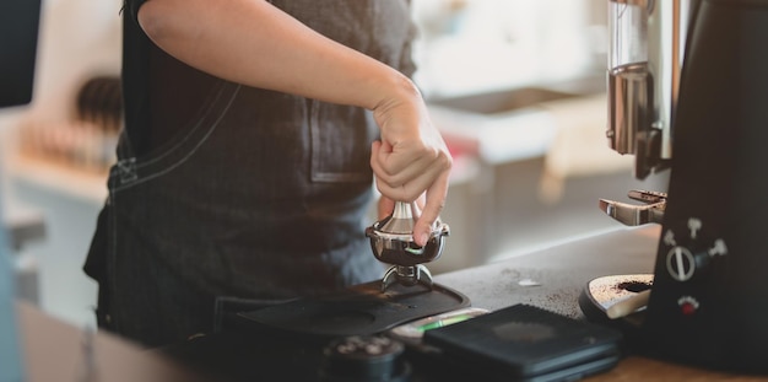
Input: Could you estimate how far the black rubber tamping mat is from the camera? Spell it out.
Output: one hundred forty-nine centimetres
